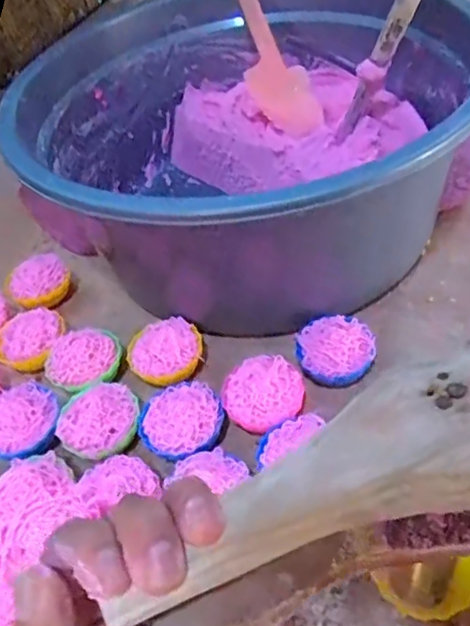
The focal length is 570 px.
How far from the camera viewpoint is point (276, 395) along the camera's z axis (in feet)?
1.364

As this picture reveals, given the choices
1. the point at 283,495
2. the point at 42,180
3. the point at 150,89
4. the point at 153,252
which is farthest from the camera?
the point at 150,89

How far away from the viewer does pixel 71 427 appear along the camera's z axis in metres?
0.418

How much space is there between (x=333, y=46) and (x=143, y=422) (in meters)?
0.443

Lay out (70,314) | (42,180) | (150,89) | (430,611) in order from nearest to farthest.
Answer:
(430,611) → (42,180) → (70,314) → (150,89)

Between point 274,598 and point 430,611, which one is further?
point 430,611

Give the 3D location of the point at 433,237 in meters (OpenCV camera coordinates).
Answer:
(0.188, -0.071, 0.528)

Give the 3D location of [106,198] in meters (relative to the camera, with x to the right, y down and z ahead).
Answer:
(-0.082, -0.073, 0.362)

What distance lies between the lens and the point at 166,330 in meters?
0.465

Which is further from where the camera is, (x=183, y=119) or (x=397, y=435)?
(x=183, y=119)

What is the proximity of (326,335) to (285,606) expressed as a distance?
24.4cm

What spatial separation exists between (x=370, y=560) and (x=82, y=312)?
385mm

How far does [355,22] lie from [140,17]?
219 millimetres

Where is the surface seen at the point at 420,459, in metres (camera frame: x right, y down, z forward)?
(0.067, 0.053, 0.206)

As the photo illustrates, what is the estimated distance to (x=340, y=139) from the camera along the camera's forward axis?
19.91 inches

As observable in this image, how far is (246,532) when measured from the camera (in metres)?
0.195

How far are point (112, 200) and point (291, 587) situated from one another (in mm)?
245

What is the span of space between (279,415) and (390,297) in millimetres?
160

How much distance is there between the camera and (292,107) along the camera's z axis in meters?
0.518

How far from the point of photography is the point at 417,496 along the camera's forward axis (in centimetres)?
20.4

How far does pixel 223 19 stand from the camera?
60.6 cm

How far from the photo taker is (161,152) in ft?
2.182

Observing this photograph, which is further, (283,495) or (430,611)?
(430,611)
